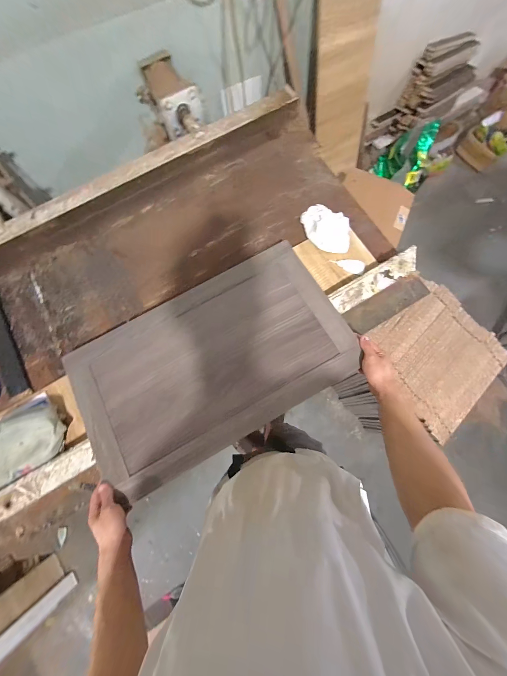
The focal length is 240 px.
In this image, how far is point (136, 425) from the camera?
1.785ft

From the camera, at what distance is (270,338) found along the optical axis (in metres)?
0.59

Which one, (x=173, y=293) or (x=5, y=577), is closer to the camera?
(x=173, y=293)

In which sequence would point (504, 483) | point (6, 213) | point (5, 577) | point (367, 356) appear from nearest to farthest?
point (367, 356) < point (6, 213) < point (5, 577) < point (504, 483)

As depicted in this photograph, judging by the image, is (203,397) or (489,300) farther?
(489,300)

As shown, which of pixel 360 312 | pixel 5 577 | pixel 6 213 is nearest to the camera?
pixel 360 312

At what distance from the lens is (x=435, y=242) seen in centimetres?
193.5

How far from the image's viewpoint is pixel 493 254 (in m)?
1.64

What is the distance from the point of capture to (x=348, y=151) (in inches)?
49.29

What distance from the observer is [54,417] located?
1.839ft

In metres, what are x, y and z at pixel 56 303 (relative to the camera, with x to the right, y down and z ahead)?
(-0.565, -0.100, 0.697)

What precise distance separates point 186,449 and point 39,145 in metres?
1.18

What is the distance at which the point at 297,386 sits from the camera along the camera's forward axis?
1.800 feet

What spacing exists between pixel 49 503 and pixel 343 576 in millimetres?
685

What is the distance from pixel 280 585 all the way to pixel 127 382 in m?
0.49

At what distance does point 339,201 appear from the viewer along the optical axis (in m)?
0.76

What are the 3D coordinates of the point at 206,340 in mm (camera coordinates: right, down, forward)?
(-116, 7, 601)

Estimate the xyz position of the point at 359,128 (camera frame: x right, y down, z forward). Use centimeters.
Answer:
(51.7, -101.9, 118.0)

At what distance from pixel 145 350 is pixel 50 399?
0.880 feet

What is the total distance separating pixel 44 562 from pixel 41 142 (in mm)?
1772

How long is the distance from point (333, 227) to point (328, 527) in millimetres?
678

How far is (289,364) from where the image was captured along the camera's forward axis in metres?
0.56

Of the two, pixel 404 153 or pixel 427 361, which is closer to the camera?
pixel 427 361
